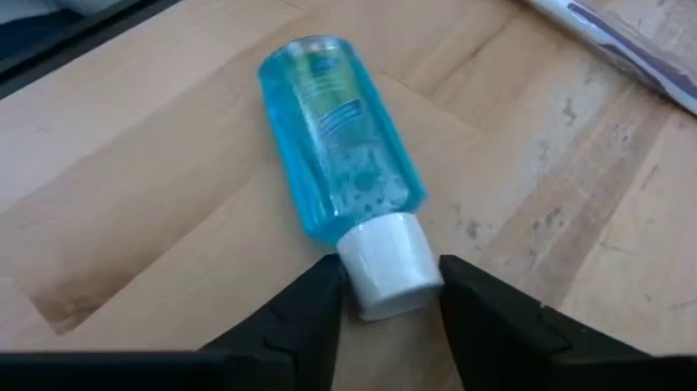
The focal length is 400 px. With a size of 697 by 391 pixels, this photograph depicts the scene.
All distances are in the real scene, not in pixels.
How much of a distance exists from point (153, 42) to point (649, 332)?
0.196 m

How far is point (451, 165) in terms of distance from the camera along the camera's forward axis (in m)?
0.134

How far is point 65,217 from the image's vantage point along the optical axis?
120 mm

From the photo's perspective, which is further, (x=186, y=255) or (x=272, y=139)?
(x=272, y=139)

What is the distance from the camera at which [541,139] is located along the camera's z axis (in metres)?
0.141

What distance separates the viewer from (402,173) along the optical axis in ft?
0.357

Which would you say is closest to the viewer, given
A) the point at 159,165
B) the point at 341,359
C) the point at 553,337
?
the point at 553,337

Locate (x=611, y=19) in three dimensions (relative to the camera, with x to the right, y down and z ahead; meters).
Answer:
(0.115, -0.077, 0.173)

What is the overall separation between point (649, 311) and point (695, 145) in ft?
0.231

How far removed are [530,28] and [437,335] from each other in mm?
138

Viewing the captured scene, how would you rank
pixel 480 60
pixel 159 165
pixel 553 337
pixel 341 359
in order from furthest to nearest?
pixel 480 60 > pixel 159 165 > pixel 341 359 > pixel 553 337

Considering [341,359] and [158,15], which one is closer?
[341,359]

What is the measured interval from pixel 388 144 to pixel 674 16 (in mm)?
163

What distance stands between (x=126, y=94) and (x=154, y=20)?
4.2 centimetres

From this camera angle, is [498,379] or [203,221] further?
[203,221]

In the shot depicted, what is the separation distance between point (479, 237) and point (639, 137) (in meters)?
0.076

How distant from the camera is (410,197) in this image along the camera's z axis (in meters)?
0.108

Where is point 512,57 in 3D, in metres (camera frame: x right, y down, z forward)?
(0.067, -0.056, 0.162)

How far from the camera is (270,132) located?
13.9 cm

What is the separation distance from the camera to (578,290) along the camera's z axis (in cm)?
11.2

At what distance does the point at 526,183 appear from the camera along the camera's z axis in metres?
0.131

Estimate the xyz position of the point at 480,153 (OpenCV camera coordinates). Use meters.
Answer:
(0.045, -0.014, 0.137)

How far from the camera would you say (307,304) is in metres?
0.074
